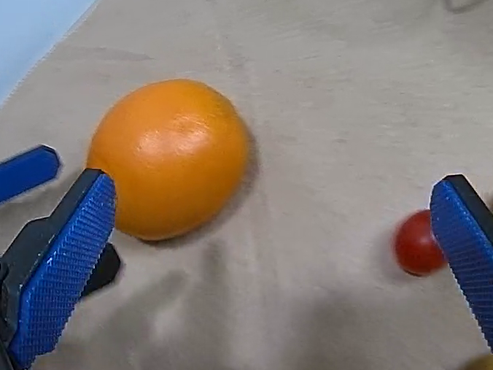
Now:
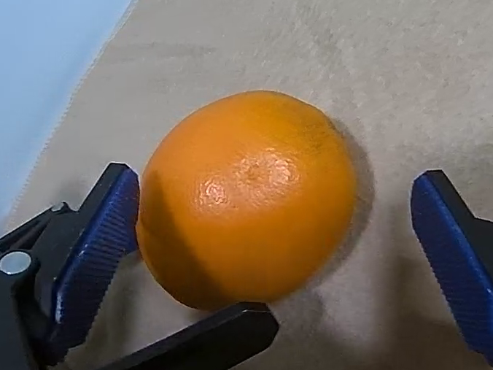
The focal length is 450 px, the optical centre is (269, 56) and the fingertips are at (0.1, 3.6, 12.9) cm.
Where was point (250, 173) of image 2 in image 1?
[182, 128]
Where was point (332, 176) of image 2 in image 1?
[234, 146]
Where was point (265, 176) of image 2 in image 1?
[191, 133]
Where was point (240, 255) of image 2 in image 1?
[160, 192]
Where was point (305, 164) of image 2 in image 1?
[219, 132]
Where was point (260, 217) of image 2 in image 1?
[182, 163]
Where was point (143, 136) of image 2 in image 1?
[84, 117]
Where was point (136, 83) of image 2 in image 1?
[81, 76]
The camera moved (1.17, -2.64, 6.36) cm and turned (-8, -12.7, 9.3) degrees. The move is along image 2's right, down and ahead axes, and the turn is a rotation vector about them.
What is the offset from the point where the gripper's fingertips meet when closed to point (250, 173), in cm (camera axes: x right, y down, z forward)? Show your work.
In image 1: (182, 128)
Lens distortion: small
Corrected for the turn = (182, 128) rotated by (8, 12.7, -9.3) degrees = (290, 69)
Disparity in y = 69 - 173 = -104 px
Pixels from centre = 69 - 56 = 13 px
Depth = (focal length * move down - pixels from centre * move ahead) / disparity = (450 * (-2.64) - 13 * 6.36) / (-104) = (-1188 - 82.68) / (-104) = -1270.68 / (-104) = 12.2 cm
Right of the camera = (x - centre x) * depth / focal length = (250 - 269) * 12.2 / 450 = -0.5 cm
Down from the camera = (y - centre y) * depth / focal length = (173 - 56) * 12.2 / 450 = 3.2 cm
From the fingertips = (right, down, depth) - fingertips = (-0.5, 3.2, 12.2) - (0.1, 3.6, 12.9) = (-0.6, -0.4, -0.7) cm
Between the fingers? yes
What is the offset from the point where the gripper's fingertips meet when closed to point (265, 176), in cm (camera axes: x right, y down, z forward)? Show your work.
In image 1: (191, 133)
Lens distortion: small
Corrected for the turn = (191, 133) rotated by (8, 12.7, -9.3) degrees = (300, 72)
Disparity in y = 72 - 176 = -104 px
Pixels from centre = 72 - 56 = 16 px
Depth = (focal length * move down - pixels from centre * move ahead) / disparity = (450 * (-2.64) - 16 * 6.36) / (-104) = (-1188 - 101.76) / (-104) = -1289.76 / (-104) = 12.4 cm
Right of the camera = (x - centre x) * depth / focal length = (265 - 269) * 12.4 / 450 = -0.1 cm
Down from the camera = (y - centre y) * depth / focal length = (176 - 56) * 12.4 / 450 = 3.3 cm
From the fingertips = (right, down, depth) - fingertips = (-0.1, 3.3, 12.4) - (0.1, 3.6, 12.9) = (-0.2, -0.3, -0.5) cm
Between the fingers? yes
